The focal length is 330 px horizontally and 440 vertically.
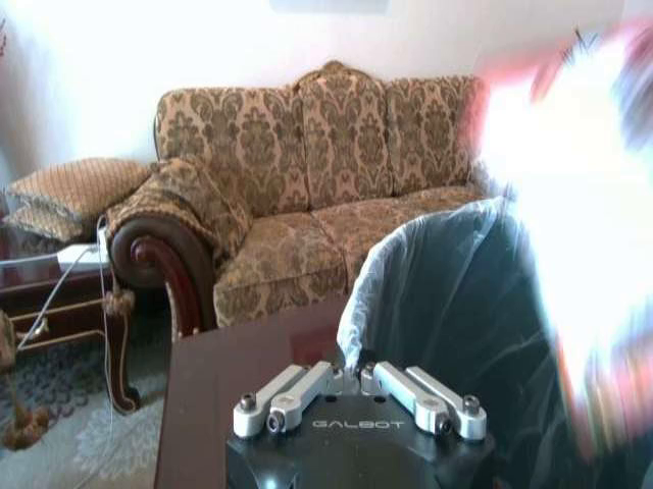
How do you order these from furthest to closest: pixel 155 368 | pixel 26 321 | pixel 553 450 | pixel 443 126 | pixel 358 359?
pixel 443 126
pixel 155 368
pixel 26 321
pixel 553 450
pixel 358 359

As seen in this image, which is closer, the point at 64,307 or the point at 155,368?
the point at 64,307

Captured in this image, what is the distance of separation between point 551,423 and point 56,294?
4.876ft

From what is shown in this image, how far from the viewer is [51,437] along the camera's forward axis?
129.6cm

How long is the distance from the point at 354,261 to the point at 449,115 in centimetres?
118.2

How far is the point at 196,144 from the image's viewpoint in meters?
1.697

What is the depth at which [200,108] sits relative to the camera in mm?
1697

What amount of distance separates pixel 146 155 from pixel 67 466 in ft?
4.045

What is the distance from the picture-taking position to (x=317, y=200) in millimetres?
1926

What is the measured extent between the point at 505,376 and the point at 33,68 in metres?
2.300

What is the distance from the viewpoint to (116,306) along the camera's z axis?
1196mm

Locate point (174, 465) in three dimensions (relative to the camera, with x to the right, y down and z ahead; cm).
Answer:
(-26.7, 28.7, 56.8)

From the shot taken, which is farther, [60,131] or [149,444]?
[60,131]

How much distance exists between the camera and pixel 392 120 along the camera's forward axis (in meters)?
2.043

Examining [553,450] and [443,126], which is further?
[443,126]

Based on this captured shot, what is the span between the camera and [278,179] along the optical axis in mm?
1840

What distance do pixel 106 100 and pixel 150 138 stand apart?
0.249 metres

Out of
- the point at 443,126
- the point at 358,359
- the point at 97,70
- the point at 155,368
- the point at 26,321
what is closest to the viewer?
the point at 358,359

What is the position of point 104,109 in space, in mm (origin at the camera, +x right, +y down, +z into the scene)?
(-1234, -557, 1814)

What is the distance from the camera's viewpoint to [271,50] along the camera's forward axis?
6.639 feet

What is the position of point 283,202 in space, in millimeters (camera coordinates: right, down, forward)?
(-258, -180, 1855)

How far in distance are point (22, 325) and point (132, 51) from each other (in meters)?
1.183

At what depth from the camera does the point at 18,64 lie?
1667 millimetres
